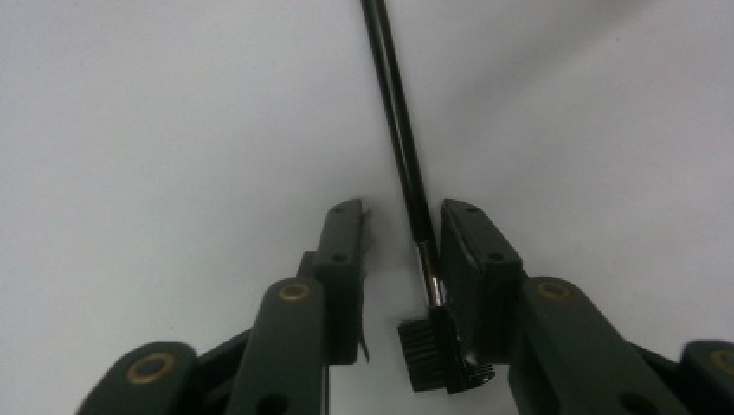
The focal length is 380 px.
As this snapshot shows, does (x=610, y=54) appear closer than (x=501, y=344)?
No

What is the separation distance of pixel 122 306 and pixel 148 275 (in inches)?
0.52

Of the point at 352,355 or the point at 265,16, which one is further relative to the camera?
the point at 265,16

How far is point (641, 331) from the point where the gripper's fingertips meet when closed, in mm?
79

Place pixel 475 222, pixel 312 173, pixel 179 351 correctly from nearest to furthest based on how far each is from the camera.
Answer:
pixel 179 351, pixel 475 222, pixel 312 173

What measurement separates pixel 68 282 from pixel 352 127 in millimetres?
95

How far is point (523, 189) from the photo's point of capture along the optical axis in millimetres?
104

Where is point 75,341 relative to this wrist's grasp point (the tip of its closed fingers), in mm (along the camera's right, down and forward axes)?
(-99, 34, 0)

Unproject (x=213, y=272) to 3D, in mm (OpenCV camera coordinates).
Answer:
(-44, 19, 108)

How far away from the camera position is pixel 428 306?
108 millimetres

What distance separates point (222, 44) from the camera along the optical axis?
96mm

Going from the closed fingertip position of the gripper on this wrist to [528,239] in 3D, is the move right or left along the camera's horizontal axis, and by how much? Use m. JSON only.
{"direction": "right", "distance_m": 0.036}

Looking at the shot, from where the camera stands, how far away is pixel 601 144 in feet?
0.33

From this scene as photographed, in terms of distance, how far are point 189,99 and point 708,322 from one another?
16.4 centimetres

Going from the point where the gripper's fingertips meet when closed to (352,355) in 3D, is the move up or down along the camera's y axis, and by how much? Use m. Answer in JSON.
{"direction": "down", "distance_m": 0.022}

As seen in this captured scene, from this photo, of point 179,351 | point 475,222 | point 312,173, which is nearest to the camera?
point 179,351

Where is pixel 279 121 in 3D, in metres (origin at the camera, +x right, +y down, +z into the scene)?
(-0.023, -0.023, 0.100)

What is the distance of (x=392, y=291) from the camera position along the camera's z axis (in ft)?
0.36

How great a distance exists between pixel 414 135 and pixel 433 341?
56 mm

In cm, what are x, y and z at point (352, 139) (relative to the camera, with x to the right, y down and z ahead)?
(-0.4, -1.8, 10.1)

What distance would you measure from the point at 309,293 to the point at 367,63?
0.06 meters

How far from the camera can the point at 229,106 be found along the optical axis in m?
0.10

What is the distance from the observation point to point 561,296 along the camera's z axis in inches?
2.50

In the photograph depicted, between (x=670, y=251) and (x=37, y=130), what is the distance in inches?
7.11

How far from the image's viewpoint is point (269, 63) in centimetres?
9.7

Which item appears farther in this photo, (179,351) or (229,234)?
(229,234)

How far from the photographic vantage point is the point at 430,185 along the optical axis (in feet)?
0.34
